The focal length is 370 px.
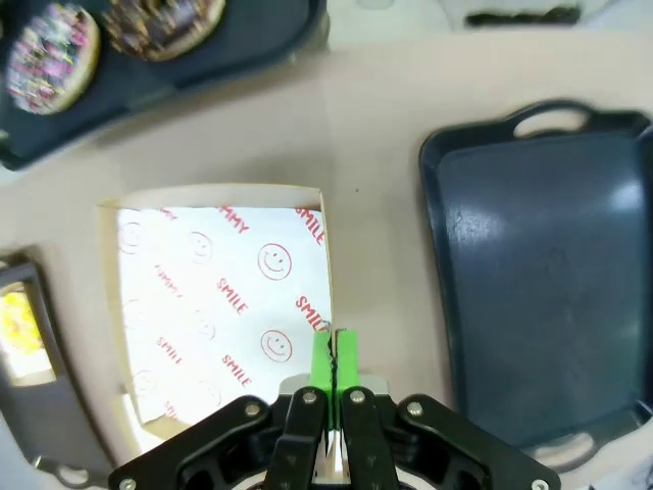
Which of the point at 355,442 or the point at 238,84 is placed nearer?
the point at 355,442

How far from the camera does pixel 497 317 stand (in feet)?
1.12

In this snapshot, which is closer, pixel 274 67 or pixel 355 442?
pixel 355 442

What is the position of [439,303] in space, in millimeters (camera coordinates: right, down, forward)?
(109, 49, 350)

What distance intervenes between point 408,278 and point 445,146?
129 millimetres

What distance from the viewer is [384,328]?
0.36m

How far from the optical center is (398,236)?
34.5 centimetres

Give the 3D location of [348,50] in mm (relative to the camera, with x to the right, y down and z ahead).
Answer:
(20, -196, 322)

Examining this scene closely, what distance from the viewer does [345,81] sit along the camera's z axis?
0.33m

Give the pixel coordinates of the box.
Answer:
(215,307)

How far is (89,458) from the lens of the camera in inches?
17.65

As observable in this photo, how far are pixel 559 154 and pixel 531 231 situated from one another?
8.4 centimetres

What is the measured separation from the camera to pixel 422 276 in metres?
0.35

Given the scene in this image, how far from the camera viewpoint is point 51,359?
39.2 centimetres

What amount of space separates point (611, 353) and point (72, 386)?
71.0 cm

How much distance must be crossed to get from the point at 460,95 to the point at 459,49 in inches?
1.95

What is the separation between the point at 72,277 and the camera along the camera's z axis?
15.58 inches

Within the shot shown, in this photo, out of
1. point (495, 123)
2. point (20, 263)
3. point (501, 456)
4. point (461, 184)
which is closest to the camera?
point (501, 456)
